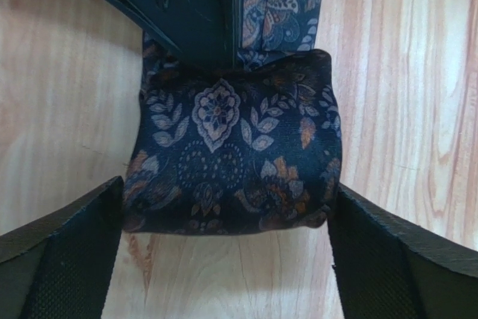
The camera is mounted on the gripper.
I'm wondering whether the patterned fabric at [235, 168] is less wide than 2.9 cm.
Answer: No
